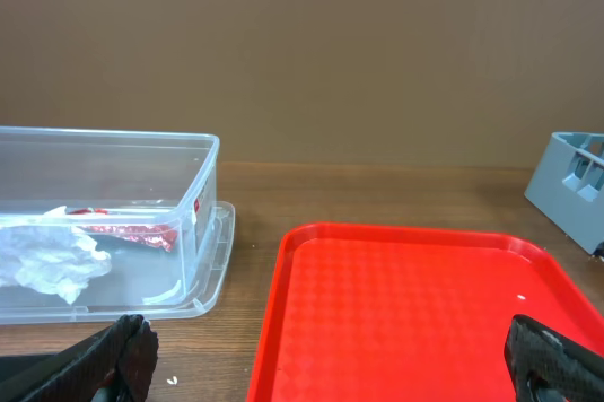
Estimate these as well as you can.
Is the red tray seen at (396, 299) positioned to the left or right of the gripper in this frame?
Right, as far as I can tell.
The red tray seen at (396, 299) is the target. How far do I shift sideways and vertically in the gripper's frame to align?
It's 2.4 inches right and 6.4 inches down.
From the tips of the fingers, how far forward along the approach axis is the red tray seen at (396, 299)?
8.0 inches ahead.
